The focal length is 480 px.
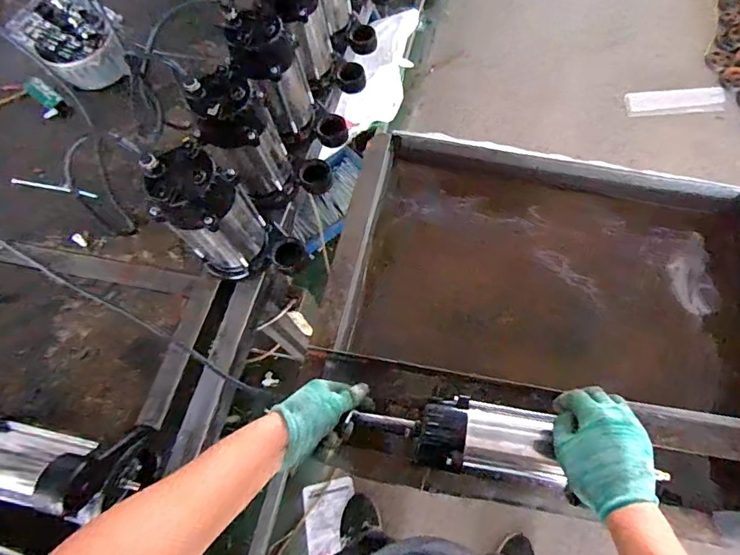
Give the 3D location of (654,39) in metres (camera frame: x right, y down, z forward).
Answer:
(1.238, -1.033, 1.820)

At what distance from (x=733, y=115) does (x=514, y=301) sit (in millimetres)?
1548

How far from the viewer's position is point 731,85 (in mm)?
1705

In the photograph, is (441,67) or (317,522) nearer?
(317,522)

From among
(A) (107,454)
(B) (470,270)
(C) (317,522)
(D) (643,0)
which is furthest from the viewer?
(D) (643,0)

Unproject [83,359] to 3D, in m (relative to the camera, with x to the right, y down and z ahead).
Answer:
(-0.411, 0.114, 0.791)

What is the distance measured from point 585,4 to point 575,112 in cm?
55.7

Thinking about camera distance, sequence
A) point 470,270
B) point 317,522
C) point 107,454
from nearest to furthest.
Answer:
point 107,454 < point 470,270 < point 317,522

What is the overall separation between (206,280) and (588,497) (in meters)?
0.62

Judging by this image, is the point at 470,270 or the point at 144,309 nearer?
the point at 144,309

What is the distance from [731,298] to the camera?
0.78 m

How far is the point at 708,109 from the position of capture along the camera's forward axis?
168.5cm

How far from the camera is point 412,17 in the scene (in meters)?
1.32

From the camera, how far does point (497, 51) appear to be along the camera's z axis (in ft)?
6.34

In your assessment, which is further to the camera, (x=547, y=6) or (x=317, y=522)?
(x=547, y=6)

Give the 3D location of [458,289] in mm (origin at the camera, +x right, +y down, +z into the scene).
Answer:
(182, 21, 933)

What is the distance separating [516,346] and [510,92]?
54.38 inches

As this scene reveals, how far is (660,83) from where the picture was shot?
1.79 meters

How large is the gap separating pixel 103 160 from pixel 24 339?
0.32 meters

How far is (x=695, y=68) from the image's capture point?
1.78m

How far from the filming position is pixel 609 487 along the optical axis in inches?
18.86

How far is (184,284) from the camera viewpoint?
0.81 meters

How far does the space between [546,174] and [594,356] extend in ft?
1.16
